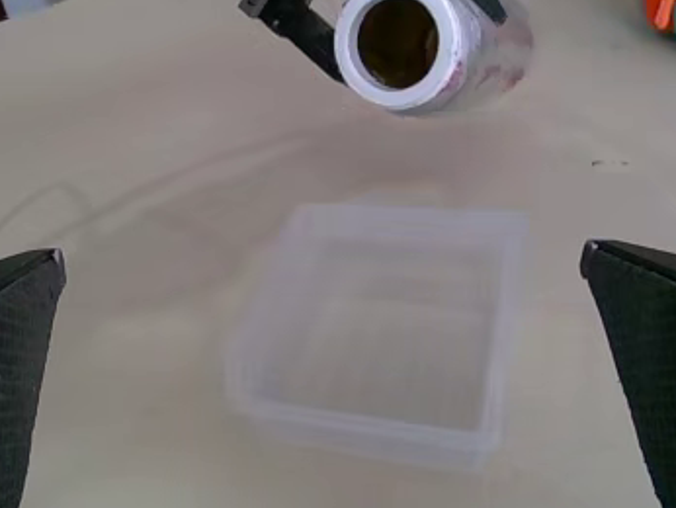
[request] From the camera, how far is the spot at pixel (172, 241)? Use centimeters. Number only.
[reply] 42.2
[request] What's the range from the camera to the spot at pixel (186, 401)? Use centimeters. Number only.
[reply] 32.5
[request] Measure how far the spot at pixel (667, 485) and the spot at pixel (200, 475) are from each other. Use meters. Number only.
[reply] 0.232
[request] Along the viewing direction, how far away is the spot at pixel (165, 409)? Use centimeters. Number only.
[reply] 32.4
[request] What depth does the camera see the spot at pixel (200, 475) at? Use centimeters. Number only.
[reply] 29.5
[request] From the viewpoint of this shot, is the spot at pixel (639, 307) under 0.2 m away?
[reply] Yes.
